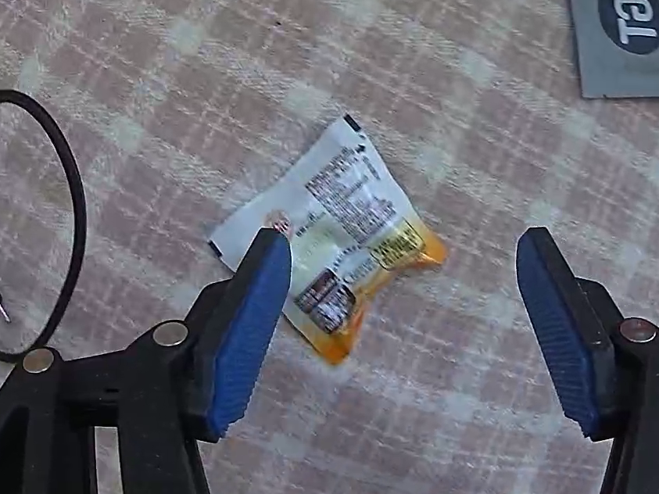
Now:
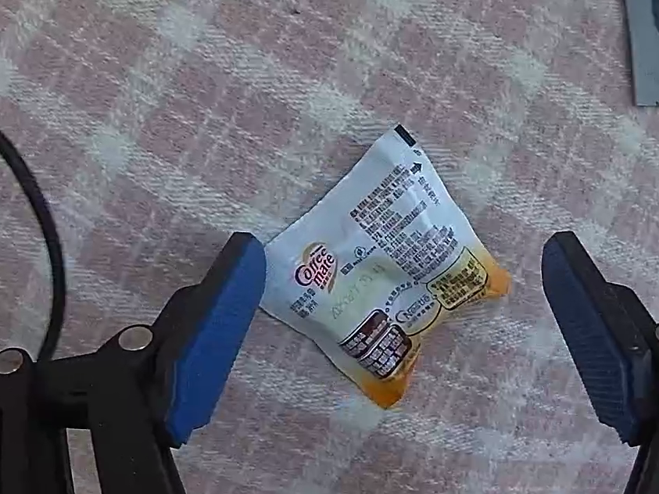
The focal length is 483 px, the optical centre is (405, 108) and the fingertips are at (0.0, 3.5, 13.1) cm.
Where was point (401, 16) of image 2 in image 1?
[366, 25]
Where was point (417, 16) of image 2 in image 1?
[379, 24]
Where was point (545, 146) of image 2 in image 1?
[495, 133]
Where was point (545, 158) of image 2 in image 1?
[496, 144]
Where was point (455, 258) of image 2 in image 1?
[392, 225]
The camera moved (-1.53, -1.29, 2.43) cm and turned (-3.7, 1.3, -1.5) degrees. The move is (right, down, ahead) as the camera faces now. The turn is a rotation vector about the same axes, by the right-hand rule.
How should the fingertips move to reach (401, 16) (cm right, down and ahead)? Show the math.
Same point in image 1: (366, 25)
Lens distortion: small
Corrected for the turn = (366, 25) rotated by (3.7, -1.3, 1.5) degrees = (357, -9)
Disparity in x = 357 - 401 = -44 px
Pixels from centre = 357 - 405 = -48 px
Depth = (focal length * move right - pixels from centre * move ahead) / disparity = (483 * (-1.53) - (-48) * 2.43) / (-44) = (-738.99 - (-116.64)) / (-44) = -622.35 / (-44) = 14.1 cm
Right of the camera = (x - centre x) * depth / focal length = (401 - 405) * 14.1 / 483 = -0.1 cm
Down from the camera = (y - centre y) * depth / focal length = (16 - 108) * 14.1 / 483 = -2.7 cm
From the fingertips = (right, down, depth) - fingertips = (-0.1, -2.7, 14.1) - (0.0, 3.5, 13.1) = (-0.1, -6.2, 1.0) cm
Between the fingers? no
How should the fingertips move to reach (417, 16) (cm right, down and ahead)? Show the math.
Same point in image 1: (379, 24)
Lens distortion: small
Corrected for the turn = (379, 24) rotated by (3.7, -1.3, 1.5) degrees = (370, -9)
Disparity in x = 370 - 417 = -47 px
Pixels from centre = 370 - 405 = -35 px
Depth = (focal length * move right - pixels from centre * move ahead) / disparity = (483 * (-1.53) - (-35) * 2.43) / (-47) = (-738.99 - (-85.05)) / (-47) = -653.94 / (-47) = 13.9 cm
Right of the camera = (x - centre x) * depth / focal length = (417 - 405) * 13.9 / 483 = 0.3 cm
Down from the camera = (y - centre y) * depth / focal length = (16 - 108) * 13.9 / 483 = -2.6 cm
From the fingertips = (right, down, depth) - fingertips = (0.3, -2.6, 13.9) - (0.0, 3.5, 13.1) = (0.3, -6.1, 0.8) cm
Between the fingers? no
